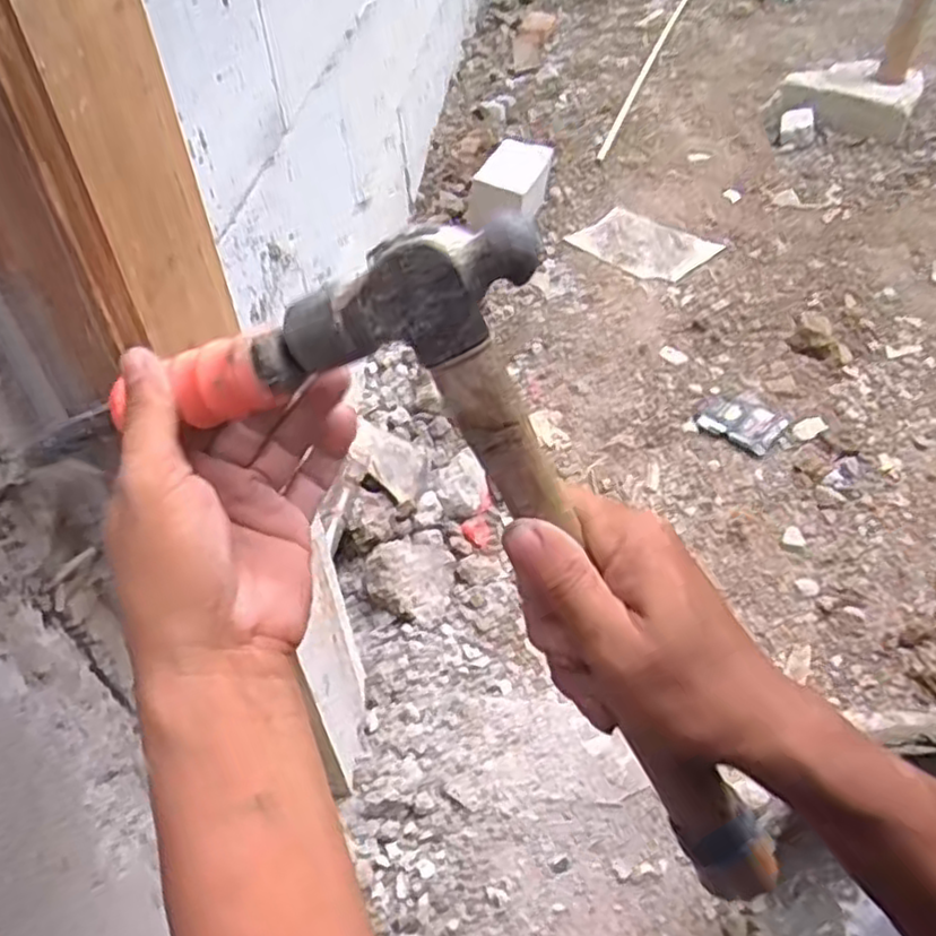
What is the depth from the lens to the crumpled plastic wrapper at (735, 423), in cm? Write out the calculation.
Edges: (702, 405), (779, 439)
Physical size across the view ≈ 12.0 cm
Size in pixels = √((779 − 702)² + (439 − 405)²) = 84 px
Focal length ≈ 790 px
Distance = focal length × physical size / size in pixels = 790 × 12.0 / 84 = 112.9 cm
